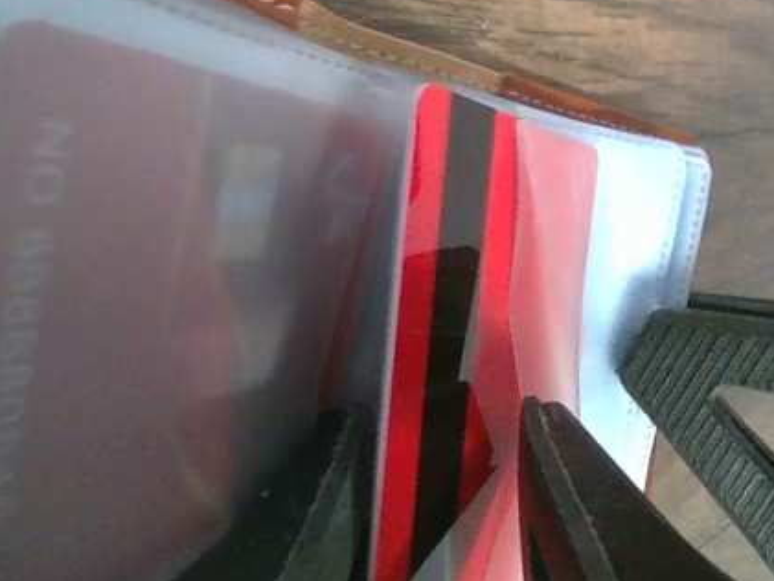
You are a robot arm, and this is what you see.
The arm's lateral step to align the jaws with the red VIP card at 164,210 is 30 millimeters left.
